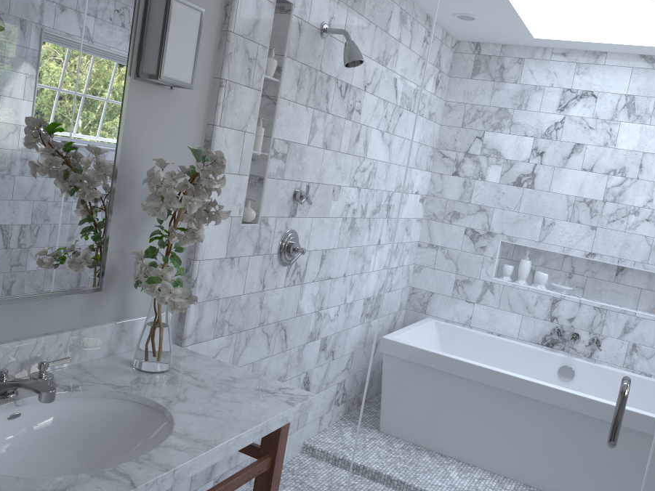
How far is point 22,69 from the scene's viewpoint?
1588 mm

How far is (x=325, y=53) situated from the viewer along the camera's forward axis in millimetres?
5990

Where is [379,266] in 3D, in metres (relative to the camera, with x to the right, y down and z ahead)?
(0.47, 0.19, 5.79)

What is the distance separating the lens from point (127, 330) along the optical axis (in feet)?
6.94

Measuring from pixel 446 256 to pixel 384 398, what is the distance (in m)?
1.64

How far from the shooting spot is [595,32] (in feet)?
20.7

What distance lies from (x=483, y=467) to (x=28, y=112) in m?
4.03

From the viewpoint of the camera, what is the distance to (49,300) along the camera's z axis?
1.84 meters

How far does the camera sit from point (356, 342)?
5.46 meters

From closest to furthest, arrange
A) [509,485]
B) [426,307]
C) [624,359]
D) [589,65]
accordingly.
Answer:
1. [509,485]
2. [624,359]
3. [426,307]
4. [589,65]

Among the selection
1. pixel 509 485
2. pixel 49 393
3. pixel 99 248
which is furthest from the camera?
pixel 509 485

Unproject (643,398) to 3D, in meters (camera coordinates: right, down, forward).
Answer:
(2.51, 1.22, 5.09)

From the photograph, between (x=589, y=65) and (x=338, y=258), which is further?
(x=589, y=65)

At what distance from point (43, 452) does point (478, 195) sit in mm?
5199

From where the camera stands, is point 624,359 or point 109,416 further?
point 624,359

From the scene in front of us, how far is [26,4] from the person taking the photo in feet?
5.12

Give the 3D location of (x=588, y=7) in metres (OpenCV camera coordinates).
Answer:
(2.62, -2.39, 6.43)

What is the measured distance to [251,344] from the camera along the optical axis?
4.87 metres

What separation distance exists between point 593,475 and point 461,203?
2.80m

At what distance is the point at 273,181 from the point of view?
5.42 metres

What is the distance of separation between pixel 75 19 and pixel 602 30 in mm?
5910

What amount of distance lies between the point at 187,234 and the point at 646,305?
189 inches

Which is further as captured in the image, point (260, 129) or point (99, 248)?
point (260, 129)
